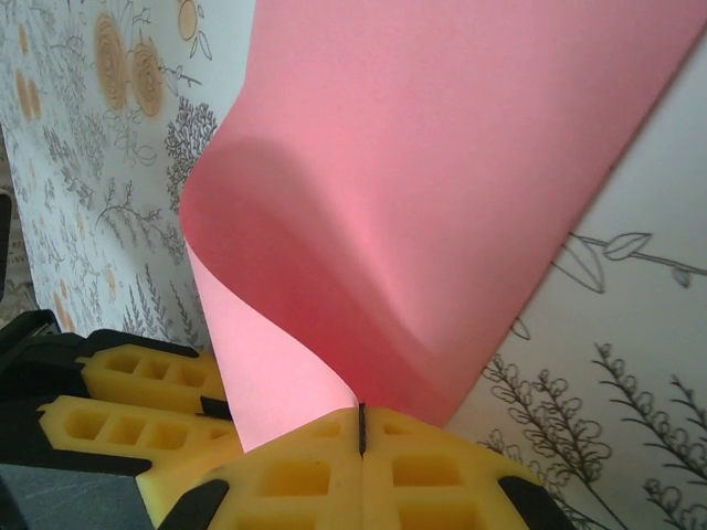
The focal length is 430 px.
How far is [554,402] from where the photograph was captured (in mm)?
75

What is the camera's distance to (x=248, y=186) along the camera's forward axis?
11.3cm

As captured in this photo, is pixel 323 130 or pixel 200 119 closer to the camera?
pixel 323 130

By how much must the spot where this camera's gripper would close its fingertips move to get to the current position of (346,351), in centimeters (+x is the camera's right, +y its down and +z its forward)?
(-0.4, -1.5, 0.9)

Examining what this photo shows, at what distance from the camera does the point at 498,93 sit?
0.07m

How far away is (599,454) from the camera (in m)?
0.07

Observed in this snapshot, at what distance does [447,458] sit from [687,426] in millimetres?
35

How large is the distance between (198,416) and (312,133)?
0.327 ft

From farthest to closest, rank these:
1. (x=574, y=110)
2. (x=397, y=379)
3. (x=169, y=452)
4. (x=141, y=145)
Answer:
(x=141, y=145) > (x=169, y=452) > (x=397, y=379) > (x=574, y=110)

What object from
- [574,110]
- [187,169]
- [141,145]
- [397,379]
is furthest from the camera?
[141,145]

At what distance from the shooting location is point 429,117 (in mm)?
78

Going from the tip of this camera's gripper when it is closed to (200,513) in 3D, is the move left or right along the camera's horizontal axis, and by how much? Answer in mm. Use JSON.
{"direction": "left", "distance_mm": 21}

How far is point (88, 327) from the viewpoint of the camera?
1.128 feet

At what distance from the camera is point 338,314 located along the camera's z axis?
103 millimetres

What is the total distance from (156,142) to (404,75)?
13.0 cm

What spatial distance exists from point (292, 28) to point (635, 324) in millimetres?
91

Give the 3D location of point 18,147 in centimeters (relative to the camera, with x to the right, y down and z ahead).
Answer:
(-32.2, -11.2, 40.5)

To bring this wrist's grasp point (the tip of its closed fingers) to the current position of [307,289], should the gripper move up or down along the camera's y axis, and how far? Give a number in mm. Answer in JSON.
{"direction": "up", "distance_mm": 29}

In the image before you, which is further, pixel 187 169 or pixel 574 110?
pixel 187 169

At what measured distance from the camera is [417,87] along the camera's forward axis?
0.08m

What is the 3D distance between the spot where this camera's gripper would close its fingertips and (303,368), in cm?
2.2

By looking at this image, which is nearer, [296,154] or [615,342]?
[615,342]

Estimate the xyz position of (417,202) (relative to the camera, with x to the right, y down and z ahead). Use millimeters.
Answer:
(12, -12, 83)

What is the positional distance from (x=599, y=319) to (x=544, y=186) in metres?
0.02

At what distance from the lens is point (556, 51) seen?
6.1 cm

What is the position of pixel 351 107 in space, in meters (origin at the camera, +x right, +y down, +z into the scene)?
(-0.001, -0.033, 0.090)

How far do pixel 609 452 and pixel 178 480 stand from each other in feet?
0.35
